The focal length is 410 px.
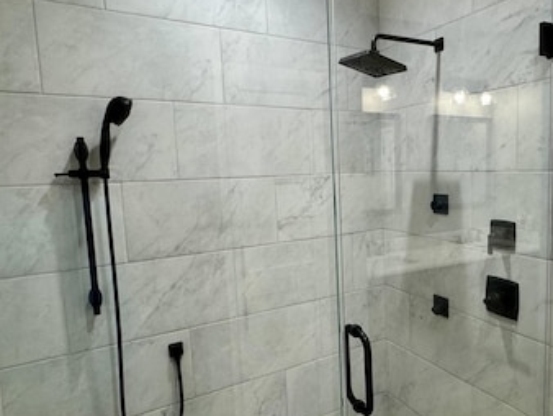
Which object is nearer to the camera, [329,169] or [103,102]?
[103,102]

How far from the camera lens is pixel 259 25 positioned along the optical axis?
1.74 m

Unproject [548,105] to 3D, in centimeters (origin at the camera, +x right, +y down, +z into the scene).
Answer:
(89, -33, 119)

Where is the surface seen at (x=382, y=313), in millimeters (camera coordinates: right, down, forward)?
(499, 484, 1797)

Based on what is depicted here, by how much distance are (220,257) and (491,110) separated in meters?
1.21

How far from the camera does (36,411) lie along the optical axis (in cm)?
155

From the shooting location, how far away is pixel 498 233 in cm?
143

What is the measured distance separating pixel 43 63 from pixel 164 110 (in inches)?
14.7

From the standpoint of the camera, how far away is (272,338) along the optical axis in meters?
1.84

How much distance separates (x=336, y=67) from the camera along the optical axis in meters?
1.71

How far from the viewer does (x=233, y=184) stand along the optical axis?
174 centimetres

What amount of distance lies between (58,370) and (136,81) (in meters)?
1.04

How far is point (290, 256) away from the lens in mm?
1854

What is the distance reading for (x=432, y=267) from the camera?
1.68 m

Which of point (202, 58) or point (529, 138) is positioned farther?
point (202, 58)

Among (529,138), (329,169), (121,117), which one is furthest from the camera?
(329,169)

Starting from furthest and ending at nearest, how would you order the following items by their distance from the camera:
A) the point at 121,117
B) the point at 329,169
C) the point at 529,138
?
the point at 329,169, the point at 121,117, the point at 529,138

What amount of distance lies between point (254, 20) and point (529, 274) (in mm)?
1460

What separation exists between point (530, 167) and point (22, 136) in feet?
5.51

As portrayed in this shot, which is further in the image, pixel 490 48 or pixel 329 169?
pixel 329 169

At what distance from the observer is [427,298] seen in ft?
5.56

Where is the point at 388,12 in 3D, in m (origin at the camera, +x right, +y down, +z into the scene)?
(0.48, -0.80, 1.63)

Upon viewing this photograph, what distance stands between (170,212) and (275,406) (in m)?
0.99
